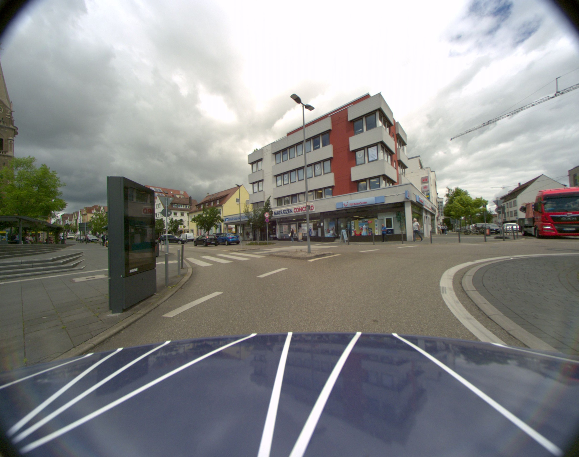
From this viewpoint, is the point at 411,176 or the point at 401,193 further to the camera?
the point at 411,176

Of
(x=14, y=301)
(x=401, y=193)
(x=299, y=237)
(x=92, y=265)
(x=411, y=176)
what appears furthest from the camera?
(x=411, y=176)

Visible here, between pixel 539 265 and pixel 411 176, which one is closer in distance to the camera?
pixel 539 265

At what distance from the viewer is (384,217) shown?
19.6m

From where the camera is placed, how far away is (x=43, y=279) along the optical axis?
303 inches

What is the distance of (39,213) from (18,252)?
144 feet

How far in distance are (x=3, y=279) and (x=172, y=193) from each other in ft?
235

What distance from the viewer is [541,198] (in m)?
15.5

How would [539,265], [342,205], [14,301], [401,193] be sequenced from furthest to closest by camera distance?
[342,205]
[401,193]
[539,265]
[14,301]

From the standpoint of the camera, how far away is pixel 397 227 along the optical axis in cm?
1883

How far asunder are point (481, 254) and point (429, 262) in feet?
11.9

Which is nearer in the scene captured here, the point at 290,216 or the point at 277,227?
the point at 290,216

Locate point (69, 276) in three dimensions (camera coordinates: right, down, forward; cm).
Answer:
(-887, 183, 815)

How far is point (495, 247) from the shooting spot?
38.6 feet

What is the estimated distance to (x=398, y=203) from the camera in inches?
723

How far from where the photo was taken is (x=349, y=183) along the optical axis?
2435cm

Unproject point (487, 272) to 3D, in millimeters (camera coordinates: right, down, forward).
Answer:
(6202, 1308, 6405)

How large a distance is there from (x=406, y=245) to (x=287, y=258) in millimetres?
9031

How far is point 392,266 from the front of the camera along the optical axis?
8022mm

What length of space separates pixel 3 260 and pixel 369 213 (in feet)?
77.4

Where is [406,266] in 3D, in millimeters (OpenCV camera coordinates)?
(4567, 1393, 8016)

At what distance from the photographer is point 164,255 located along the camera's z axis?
14643 millimetres

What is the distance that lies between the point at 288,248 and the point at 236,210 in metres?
33.2
